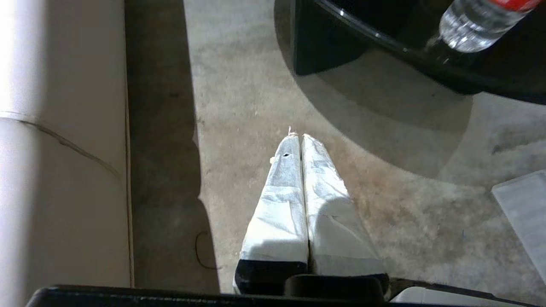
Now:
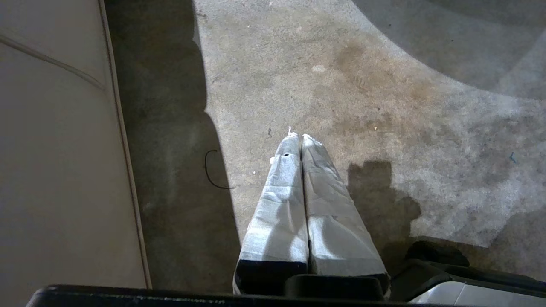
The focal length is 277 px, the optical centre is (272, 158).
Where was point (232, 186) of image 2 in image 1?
[219, 267]
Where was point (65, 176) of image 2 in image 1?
[90, 246]
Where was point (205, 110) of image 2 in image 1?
[199, 196]
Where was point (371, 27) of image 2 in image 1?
[335, 130]
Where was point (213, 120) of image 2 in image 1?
[204, 206]
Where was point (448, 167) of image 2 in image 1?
[412, 245]
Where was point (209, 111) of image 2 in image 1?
[202, 197]
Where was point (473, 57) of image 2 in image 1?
[416, 153]
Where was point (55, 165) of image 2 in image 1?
[86, 236]
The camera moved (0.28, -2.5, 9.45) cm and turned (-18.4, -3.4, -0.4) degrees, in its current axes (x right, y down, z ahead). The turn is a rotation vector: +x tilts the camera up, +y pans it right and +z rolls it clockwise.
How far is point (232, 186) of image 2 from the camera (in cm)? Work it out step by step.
In image 1: (219, 267)
Lens distortion: small
Corrected for the turn = (219, 267) rotated by (18.4, 3.4, 0.4) degrees = (239, 172)
Disparity in y = 172 - 186 = -14 px
Pixels from centre = 172 - 158 = 14 px
Depth = (focal length × move down - pixels from centre × move ahead) / disparity = (277 × (-2.5) - 14 × 9.45) / (-14) = (-692.5 - 132.3) / (-14) = -824.8 / (-14) = 58.9 cm
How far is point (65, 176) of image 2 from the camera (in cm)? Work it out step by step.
In image 1: (90, 246)
Lens distortion: small
Corrected for the turn = (90, 246) rotated by (18.4, 3.4, 0.4) degrees = (120, 152)
Disparity in x = 120 - 65 = 55 px
Pixels from centre = 120 - 272 = -152 px
Depth = (focal length × move right - pixels from centre × move ahead) / disparity = (277 × 0.28 - (-152) × 9.45) / 55 = (77.56 - (-1436.4)) / 55 = 1513.96 / 55 = 27.5 cm
